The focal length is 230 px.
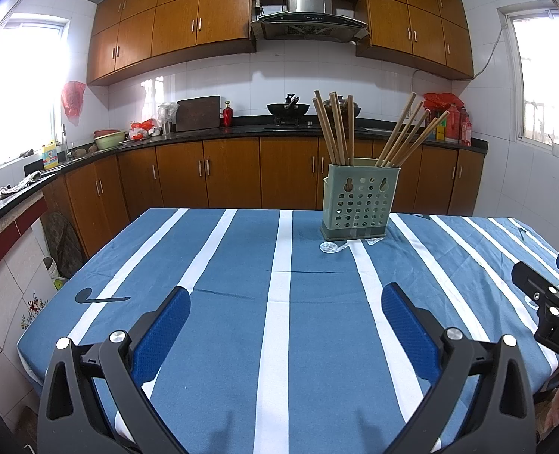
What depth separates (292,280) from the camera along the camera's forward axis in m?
0.327

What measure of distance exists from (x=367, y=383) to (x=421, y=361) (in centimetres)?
15.5

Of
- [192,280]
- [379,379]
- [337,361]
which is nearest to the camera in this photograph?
[379,379]

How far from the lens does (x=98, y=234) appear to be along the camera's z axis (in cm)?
125.5

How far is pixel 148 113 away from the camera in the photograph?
1.806 meters

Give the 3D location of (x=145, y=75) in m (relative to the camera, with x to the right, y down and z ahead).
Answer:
(-1.342, -1.480, 1.625)

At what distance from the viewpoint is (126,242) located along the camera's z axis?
412 mm

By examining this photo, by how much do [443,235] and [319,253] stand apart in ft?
1.006

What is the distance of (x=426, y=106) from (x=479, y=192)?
95.7 centimetres

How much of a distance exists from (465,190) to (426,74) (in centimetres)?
121.0

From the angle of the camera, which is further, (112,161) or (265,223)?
(112,161)

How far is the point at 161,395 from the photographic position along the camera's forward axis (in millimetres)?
156

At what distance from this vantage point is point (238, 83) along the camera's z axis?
1712mm

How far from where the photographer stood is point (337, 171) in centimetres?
35.9

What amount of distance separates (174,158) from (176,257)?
1320 millimetres

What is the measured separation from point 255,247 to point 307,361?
0.772 feet

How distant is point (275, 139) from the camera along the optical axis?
1.403 m

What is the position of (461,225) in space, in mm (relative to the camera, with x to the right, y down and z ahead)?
(482, 0, 472)

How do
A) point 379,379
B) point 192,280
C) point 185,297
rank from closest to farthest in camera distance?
1. point 185,297
2. point 379,379
3. point 192,280

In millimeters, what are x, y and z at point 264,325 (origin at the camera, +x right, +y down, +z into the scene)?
(-18, 116, 252)

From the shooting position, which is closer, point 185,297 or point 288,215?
point 185,297

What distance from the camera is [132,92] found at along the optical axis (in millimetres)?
1692

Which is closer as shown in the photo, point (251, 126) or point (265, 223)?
point (265, 223)
